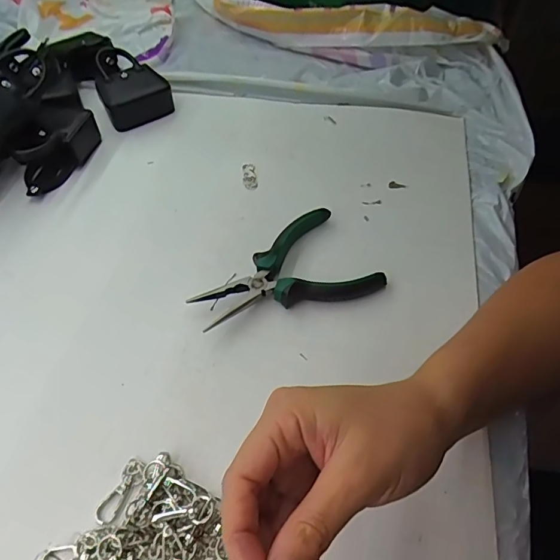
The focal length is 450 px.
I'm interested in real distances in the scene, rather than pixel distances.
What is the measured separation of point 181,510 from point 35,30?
0.663 metres

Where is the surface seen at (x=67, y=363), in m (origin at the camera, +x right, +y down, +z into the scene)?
(-0.167, 0.066, 0.353)

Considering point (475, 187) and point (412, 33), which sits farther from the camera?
point (412, 33)

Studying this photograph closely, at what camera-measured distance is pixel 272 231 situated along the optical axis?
0.413 m

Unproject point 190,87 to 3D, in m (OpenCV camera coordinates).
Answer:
(-0.113, -0.242, 0.564)

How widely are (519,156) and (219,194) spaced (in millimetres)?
313

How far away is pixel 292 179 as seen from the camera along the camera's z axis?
0.466m

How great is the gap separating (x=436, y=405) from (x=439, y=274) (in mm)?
208

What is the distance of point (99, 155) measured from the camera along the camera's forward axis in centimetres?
50.1

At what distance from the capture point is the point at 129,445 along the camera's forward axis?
12.10 inches

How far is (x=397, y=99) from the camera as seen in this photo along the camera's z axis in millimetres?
536

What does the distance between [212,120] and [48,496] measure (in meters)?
0.402

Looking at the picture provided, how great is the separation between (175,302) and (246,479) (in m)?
0.217

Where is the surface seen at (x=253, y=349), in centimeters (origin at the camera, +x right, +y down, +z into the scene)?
(-2.0, 5.4, 34.9)

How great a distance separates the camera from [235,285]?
367 millimetres

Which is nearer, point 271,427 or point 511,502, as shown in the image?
point 271,427

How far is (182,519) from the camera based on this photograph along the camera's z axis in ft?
0.880

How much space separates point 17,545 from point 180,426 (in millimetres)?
116

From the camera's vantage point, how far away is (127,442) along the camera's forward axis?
1.012ft

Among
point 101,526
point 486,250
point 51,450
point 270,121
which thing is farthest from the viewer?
point 270,121

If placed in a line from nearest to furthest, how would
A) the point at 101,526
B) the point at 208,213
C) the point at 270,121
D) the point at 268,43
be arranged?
the point at 101,526
the point at 208,213
the point at 270,121
the point at 268,43

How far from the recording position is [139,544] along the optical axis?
26.2cm

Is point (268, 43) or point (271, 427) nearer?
point (271, 427)
